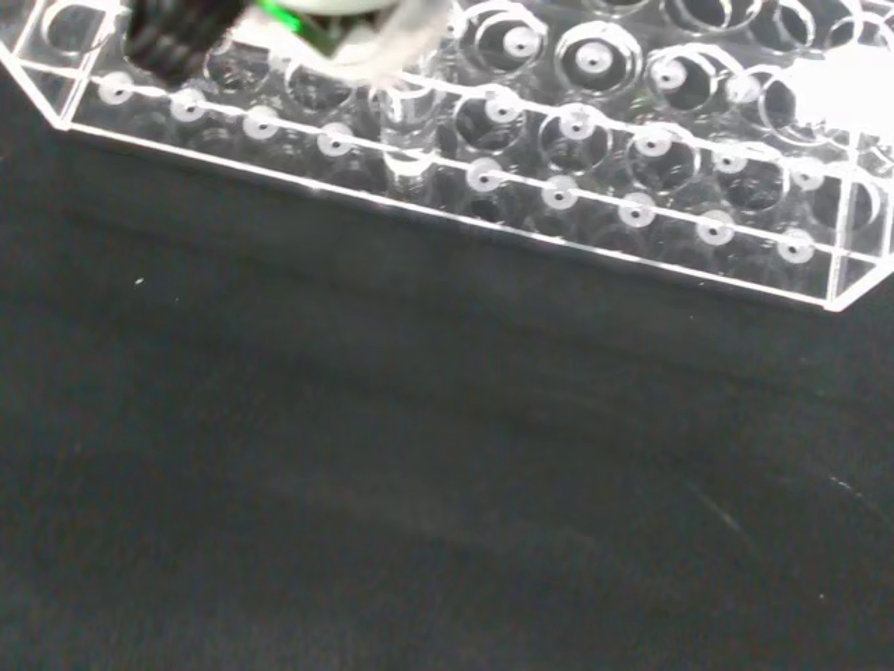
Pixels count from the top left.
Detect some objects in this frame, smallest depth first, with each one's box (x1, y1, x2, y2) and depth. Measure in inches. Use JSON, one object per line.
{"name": "clear test tube", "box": [370, 81, 444, 205], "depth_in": 9.3}
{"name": "clear test tube", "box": [538, 102, 613, 175], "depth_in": 10.1}
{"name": "clear test tube", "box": [624, 122, 701, 194], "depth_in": 10.1}

